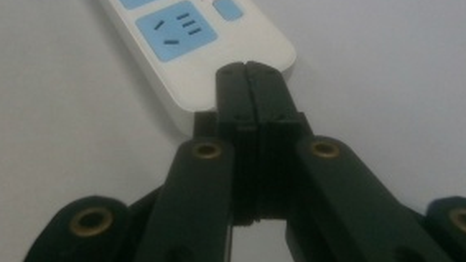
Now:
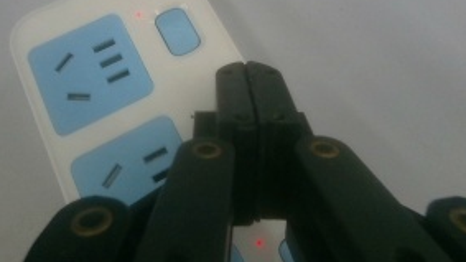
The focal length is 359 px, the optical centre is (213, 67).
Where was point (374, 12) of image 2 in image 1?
out of view
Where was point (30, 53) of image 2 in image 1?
out of view
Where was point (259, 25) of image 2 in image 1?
out of view
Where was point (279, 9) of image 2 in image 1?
out of view
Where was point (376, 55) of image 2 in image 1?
out of view
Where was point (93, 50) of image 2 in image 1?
out of view
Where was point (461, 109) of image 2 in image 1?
out of view
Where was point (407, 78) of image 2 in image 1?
out of view
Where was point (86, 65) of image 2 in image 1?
out of view
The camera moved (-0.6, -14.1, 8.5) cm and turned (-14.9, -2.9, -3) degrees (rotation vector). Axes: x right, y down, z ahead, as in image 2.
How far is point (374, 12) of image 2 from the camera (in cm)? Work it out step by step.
Match in image 1: out of view, so can't triangulate
Depth ≈ 16.5 cm
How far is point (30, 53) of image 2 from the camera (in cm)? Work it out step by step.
Match in image 1: out of view, so can't triangulate
Depth ≈ 12.3 cm
